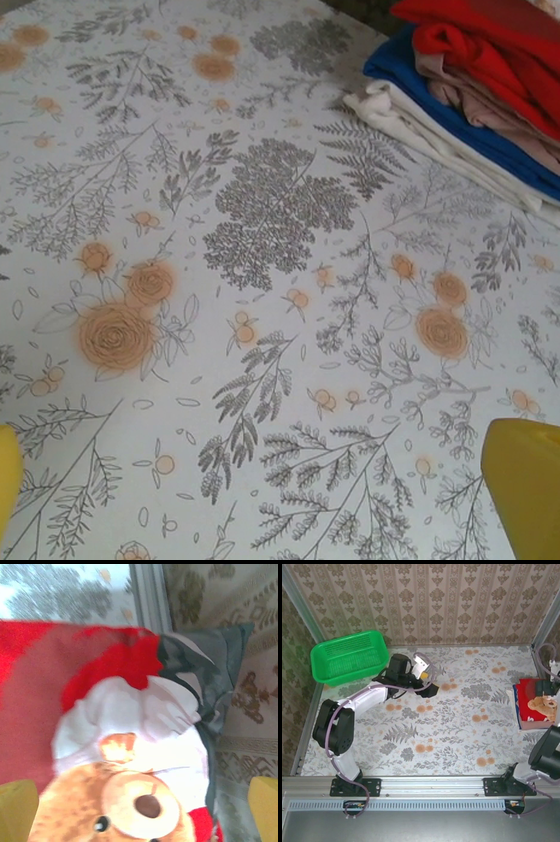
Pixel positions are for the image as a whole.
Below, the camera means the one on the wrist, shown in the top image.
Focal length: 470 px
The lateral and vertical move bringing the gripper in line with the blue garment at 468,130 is 0.193 m right and 0.005 m up.
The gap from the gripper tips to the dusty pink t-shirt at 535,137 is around 0.404 m.
